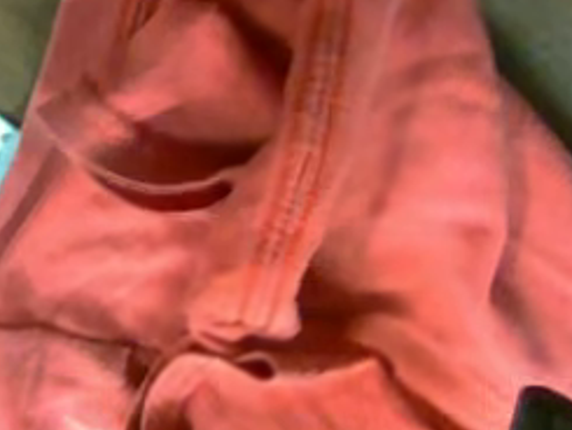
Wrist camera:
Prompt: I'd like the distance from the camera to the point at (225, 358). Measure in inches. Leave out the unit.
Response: 8.0

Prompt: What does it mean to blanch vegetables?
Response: Boil briefly, then chill in ice water

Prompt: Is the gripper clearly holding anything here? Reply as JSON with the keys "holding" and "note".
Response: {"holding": false, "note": "no clear grip on anything is visible"}

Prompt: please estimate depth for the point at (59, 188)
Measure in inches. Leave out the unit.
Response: 7.5

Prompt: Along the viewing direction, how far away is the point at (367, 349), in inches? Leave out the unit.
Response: 8.5

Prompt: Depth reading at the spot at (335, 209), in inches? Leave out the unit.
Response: 7.7

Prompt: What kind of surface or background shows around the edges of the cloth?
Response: A dull, dark grey-green surface

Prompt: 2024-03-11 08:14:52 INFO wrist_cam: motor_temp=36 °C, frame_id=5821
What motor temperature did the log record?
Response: The log recorded a motor temperature of 36 °C.

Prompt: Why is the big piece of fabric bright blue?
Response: It isn't blue; it's a reddish coral pink.

